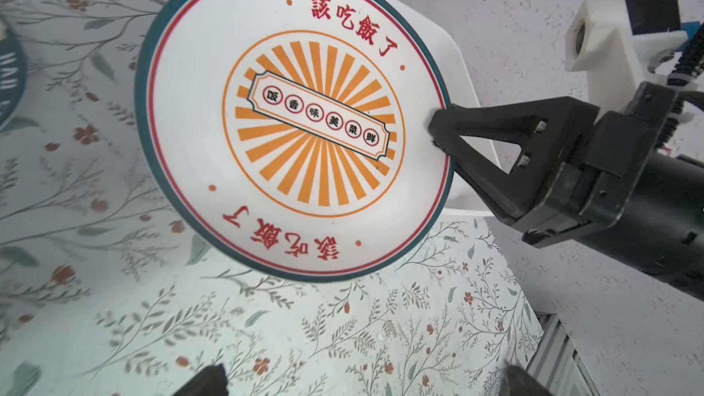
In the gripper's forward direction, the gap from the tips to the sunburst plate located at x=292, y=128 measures 0.10 meters.
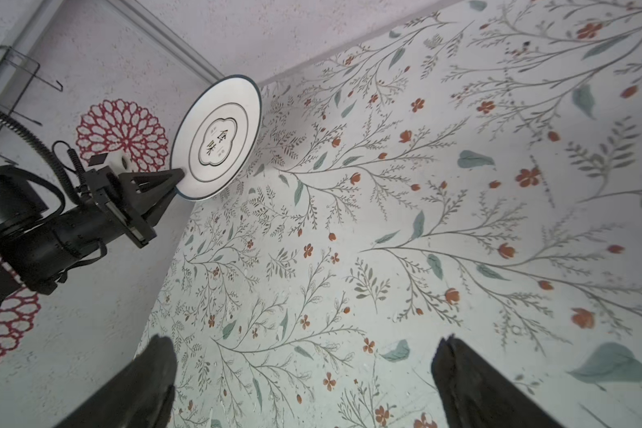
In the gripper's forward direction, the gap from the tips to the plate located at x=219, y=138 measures 0.33 meters.
